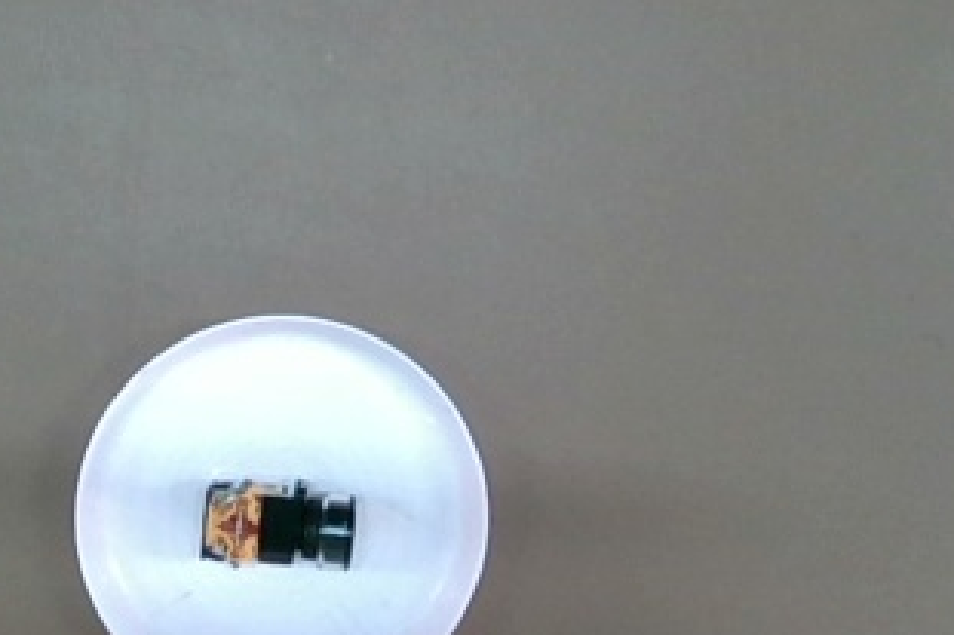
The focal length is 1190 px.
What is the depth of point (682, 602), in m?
0.57
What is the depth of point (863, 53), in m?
0.53
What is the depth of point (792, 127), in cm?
53.2
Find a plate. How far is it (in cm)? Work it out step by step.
Position in the image: (277, 400)
Opposite edges: (75, 518), (486, 518)
Apparent span = 486 - 75 = 411 px
True span ~ 18.6 cm
Depth = focal length * true span / apparent span = 1190 * 18.6 / 411 = 53.9 cm
